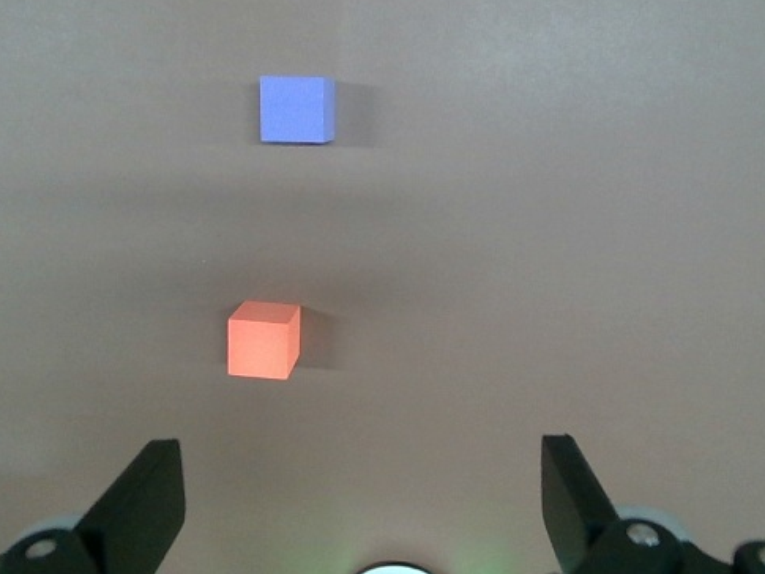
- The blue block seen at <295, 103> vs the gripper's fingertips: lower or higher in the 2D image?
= higher
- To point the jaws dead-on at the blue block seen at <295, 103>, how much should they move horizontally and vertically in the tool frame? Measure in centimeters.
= left 8.3, up 12.4
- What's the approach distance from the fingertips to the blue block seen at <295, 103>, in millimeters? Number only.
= 412
